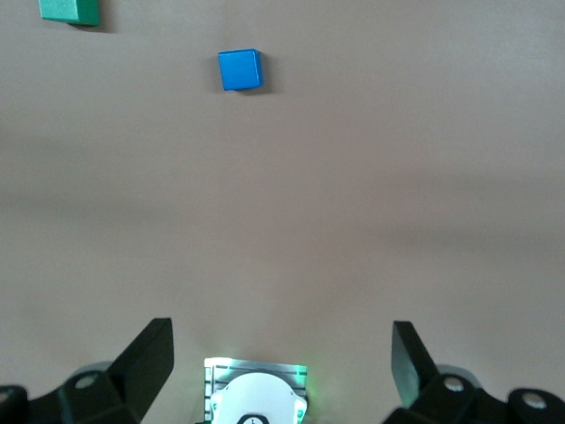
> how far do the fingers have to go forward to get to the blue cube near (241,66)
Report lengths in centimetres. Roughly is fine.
about 36 centimetres
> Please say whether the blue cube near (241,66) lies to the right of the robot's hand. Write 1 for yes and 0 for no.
0
